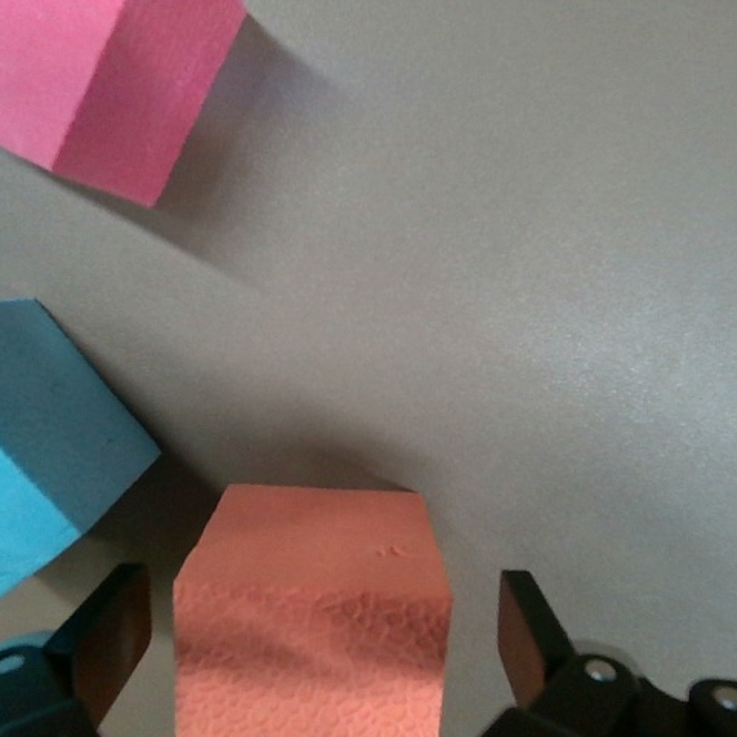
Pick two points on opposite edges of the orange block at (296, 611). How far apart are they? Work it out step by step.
Actual size ≈ 5.9 cm
Endpoints: (174, 611), (450, 611)
Size in the image = 450 − 174 = 276 px
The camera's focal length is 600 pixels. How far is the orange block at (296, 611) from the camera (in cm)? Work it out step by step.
Distance = focal length × actual size ÷ size in the image = 600 × 5.9 ÷ 276 = 12.8 cm
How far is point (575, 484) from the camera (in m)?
0.189
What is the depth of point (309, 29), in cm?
16.4
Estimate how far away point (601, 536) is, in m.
0.192
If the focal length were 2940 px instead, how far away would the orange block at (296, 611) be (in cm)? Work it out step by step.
Distance = focal length × actual size ÷ size in the image = 2940 × 5.9 ÷ 276 = 62.8 cm
